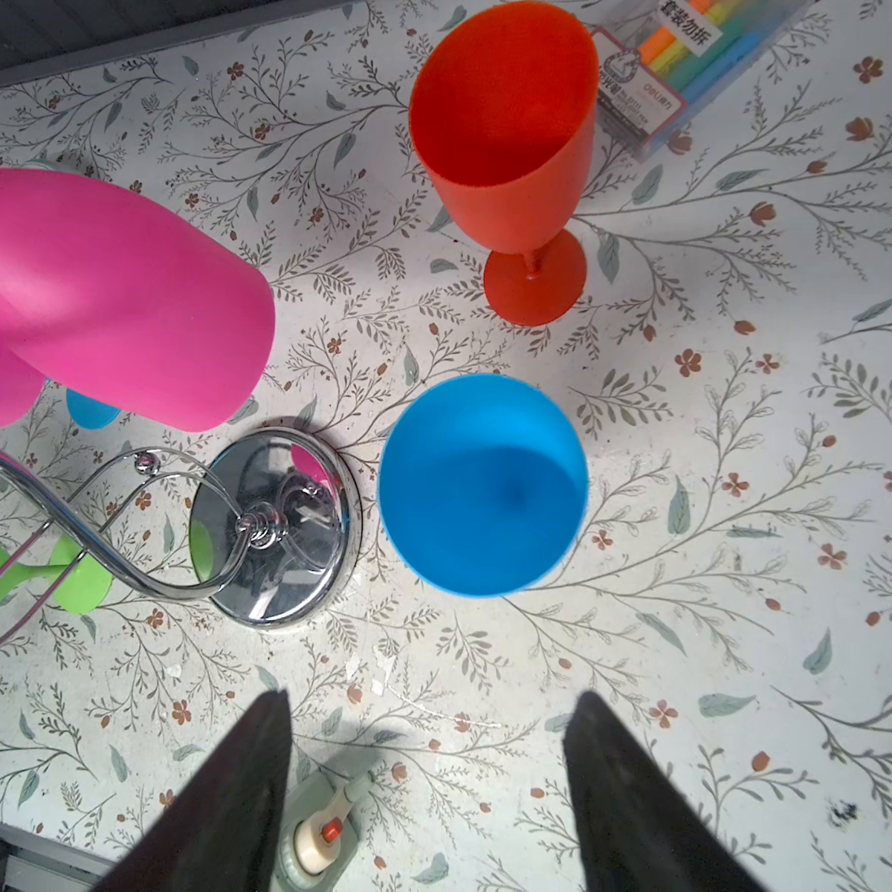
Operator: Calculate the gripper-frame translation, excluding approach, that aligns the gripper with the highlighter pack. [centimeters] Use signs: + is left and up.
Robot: [-17.8, 15.7]
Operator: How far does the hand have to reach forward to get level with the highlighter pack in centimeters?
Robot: 36.4
